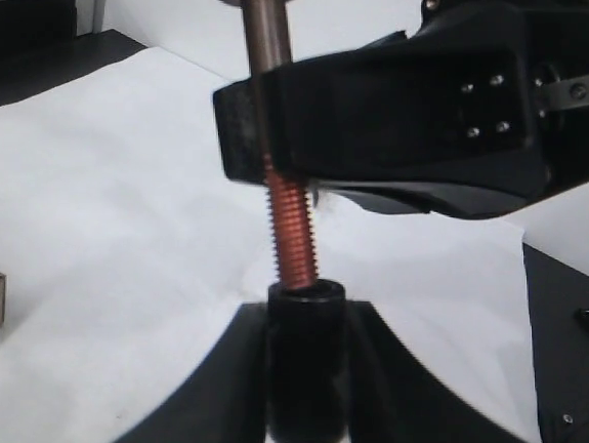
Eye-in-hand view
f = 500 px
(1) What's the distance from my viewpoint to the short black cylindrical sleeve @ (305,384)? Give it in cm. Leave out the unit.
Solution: 10.5
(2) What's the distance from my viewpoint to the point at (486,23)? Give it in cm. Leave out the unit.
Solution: 11.8
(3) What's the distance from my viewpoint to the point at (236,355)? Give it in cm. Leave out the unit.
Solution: 9.1
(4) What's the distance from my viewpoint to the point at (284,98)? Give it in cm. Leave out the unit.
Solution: 10.3
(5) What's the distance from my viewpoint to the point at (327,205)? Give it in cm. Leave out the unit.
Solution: 59.8
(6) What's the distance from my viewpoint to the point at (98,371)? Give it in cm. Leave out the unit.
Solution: 35.5
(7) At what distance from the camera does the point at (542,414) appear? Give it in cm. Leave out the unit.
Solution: 47.7
